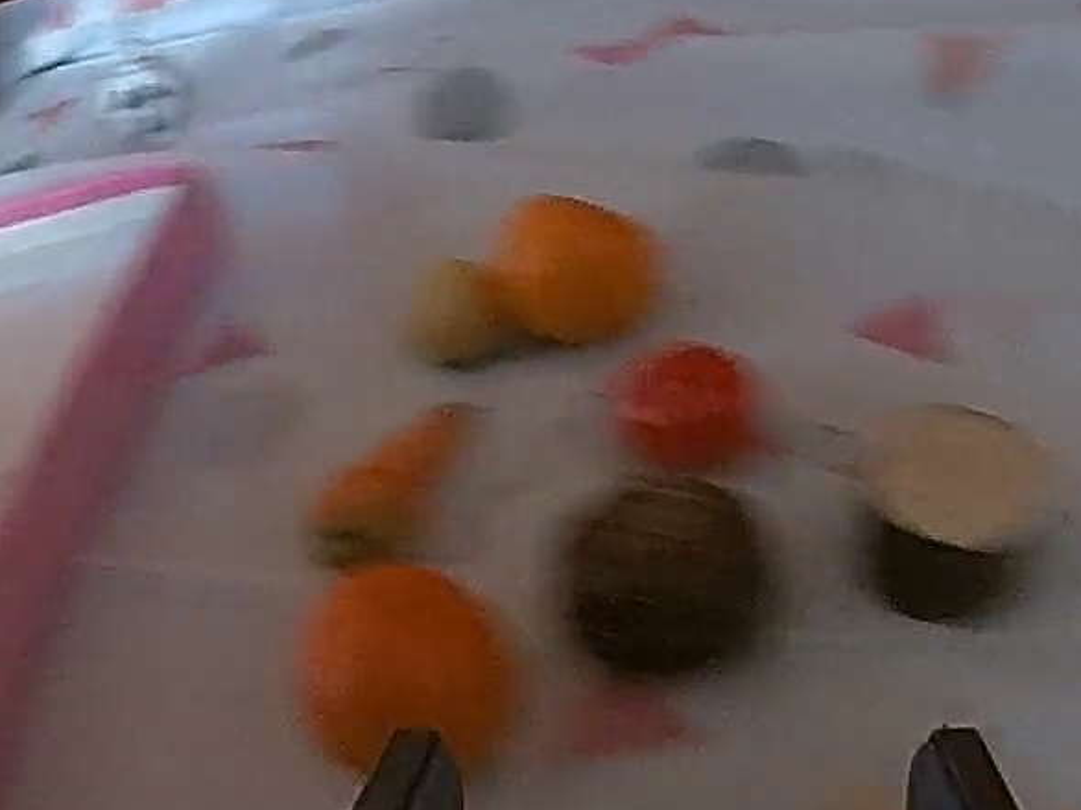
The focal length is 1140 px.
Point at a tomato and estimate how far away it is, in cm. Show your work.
Position in the image: (690, 401)
Endpoints: (615, 407), (760, 407)
Apparent size = 760 - 615 = 145 px
Actual size ≈ 3.1 cm
Distance from the camera = focal length × actual size / apparent size = 1140 × 3.1 / 145 = 24.4 cm
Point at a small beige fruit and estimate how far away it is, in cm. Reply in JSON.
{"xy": [460, 312], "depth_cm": 27.2}
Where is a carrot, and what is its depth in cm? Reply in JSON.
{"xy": [395, 484], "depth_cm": 23.5}
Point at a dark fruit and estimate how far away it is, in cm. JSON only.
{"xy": [666, 576], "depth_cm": 20.1}
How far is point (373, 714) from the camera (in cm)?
17.9
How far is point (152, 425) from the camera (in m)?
0.28
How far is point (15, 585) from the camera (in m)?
0.21
